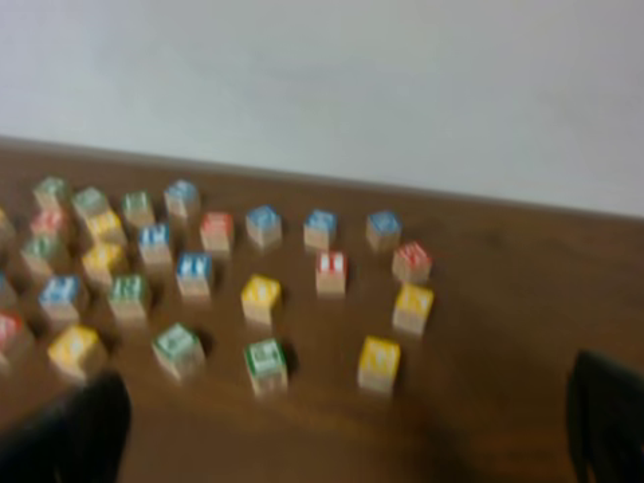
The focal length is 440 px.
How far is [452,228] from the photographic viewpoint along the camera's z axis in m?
0.531

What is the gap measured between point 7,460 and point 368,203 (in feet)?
1.712

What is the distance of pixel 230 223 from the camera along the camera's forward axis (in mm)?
496

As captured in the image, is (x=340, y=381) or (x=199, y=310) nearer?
(x=340, y=381)

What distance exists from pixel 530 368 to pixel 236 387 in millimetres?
266

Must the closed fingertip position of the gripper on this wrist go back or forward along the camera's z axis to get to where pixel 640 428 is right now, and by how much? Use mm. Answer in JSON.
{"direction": "back", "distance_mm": 24}

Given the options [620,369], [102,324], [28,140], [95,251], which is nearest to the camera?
[620,369]

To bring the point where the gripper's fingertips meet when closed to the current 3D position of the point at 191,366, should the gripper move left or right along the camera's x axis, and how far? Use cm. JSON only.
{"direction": "left", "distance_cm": 11.9}

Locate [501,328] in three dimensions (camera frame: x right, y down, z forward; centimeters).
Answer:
(17.8, 8.6, 42.5)

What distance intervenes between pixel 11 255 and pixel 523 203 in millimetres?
628

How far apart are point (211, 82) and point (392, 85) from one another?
0.227m

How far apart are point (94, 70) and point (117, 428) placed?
0.608 meters

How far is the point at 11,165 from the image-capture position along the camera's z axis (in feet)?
2.072

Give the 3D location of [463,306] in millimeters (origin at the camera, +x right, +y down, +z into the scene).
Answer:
(146, 67, 443)

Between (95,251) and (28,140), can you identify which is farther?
(28,140)

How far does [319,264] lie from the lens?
1.463ft

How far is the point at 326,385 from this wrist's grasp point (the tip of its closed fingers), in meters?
0.302

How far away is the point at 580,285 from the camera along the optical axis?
46.4cm

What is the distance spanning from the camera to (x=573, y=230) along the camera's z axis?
1.740 feet

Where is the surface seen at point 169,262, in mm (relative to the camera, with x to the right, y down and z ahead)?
(-169, 23, 490)

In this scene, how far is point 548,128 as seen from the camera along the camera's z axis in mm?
498

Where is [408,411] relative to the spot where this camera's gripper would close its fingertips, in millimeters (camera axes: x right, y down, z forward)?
(70, 109, 269)

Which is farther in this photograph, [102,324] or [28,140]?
[28,140]

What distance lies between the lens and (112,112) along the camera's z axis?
61.5cm

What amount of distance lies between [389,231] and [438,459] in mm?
236

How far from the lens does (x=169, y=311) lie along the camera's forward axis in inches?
17.41

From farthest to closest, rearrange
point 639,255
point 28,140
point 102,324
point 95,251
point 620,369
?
point 28,140, point 639,255, point 95,251, point 102,324, point 620,369
